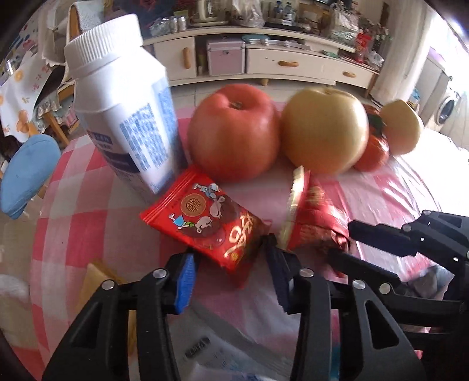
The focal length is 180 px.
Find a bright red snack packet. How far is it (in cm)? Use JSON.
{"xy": [205, 223], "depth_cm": 10.8}
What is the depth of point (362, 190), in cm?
15.2
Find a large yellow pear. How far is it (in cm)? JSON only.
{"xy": [325, 132], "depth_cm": 11.2}
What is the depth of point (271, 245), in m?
0.104
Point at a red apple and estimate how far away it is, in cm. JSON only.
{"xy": [234, 132], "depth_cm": 10.9}
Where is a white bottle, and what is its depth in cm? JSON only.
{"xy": [123, 114], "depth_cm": 6.6}
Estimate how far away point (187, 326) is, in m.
0.095
